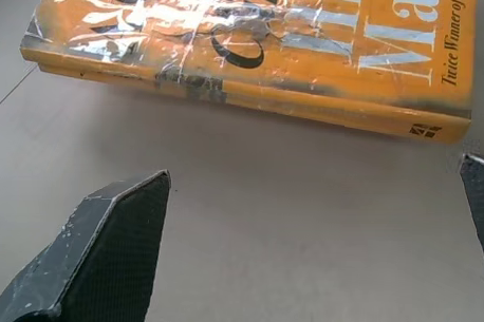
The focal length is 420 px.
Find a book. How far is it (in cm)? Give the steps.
Position in the image: (327, 13)
Edge pixels: (39, 3), (474, 23)
Size in pixels = sqrt((474 - 39)**2 + (23 - 3)**2) = 435 px
Actual size ~ 22.0 cm
Depth = focal length * actual size / size in pixels = 420 * 22.0 / 435 = 21.2 cm
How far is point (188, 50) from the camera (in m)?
0.20
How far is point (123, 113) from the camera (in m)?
0.24
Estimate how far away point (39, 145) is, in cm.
24.0
